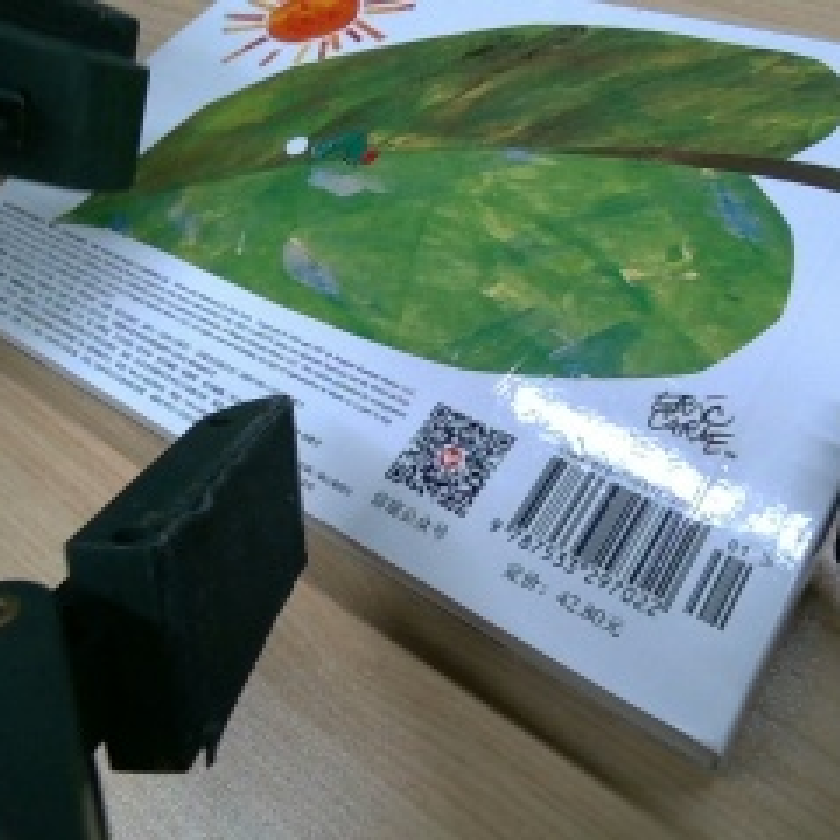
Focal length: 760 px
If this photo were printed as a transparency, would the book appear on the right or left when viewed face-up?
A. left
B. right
B. right
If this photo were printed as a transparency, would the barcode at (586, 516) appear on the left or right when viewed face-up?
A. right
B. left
A. right
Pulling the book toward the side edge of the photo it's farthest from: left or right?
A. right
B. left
B. left
